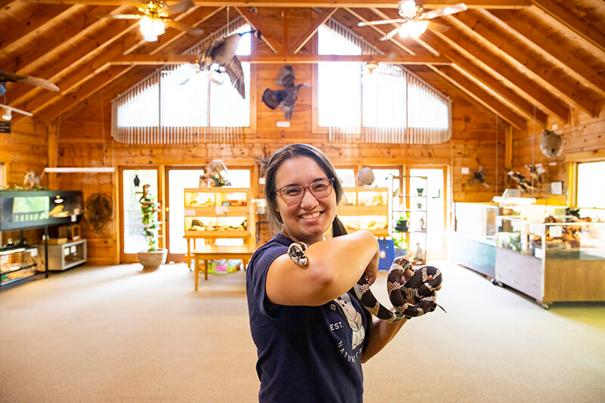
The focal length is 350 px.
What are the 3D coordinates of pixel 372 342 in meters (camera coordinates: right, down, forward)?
(0.23, 0.46, 1.14)

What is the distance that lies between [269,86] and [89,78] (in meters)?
3.92

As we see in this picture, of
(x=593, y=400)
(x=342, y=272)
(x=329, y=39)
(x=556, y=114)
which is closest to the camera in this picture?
(x=342, y=272)

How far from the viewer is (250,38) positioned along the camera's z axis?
8531 millimetres

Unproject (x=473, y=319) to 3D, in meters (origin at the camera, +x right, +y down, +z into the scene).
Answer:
(2.33, 1.60, 4.77)

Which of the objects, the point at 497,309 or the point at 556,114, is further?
the point at 556,114

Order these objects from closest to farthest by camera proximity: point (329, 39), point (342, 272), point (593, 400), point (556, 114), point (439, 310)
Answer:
point (342, 272)
point (593, 400)
point (439, 310)
point (556, 114)
point (329, 39)

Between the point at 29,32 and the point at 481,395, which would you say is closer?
the point at 481,395

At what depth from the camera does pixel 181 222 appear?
28.9 feet

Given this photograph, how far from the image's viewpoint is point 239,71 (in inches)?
188

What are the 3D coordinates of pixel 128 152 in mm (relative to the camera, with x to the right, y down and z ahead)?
(-4215, -1194, 8531)

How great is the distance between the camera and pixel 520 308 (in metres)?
5.22

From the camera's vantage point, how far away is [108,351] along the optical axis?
3.81 meters

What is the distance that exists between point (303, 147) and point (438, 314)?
15.8ft

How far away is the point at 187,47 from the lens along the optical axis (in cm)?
848

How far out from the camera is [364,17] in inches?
323

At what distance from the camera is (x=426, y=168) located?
8.85 meters

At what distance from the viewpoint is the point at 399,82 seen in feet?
28.2

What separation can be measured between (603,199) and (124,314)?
7878mm

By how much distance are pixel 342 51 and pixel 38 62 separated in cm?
617

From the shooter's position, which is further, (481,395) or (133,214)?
(133,214)

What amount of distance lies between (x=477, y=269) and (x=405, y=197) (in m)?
2.34

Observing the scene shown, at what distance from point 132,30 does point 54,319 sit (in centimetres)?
544
